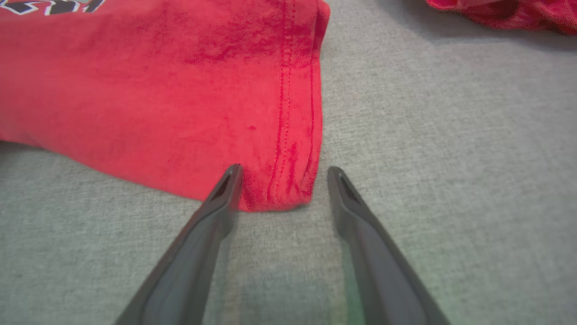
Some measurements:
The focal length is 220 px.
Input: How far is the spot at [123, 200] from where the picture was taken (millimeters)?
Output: Its depth is about 98 mm.
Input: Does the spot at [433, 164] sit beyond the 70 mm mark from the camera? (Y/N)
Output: Y
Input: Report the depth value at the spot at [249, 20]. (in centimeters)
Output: It's about 11.6 cm away.
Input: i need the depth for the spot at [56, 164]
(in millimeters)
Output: Approximately 110 mm.
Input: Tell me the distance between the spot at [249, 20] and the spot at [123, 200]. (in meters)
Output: 0.109 m or so.
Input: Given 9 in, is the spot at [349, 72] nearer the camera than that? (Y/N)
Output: Y
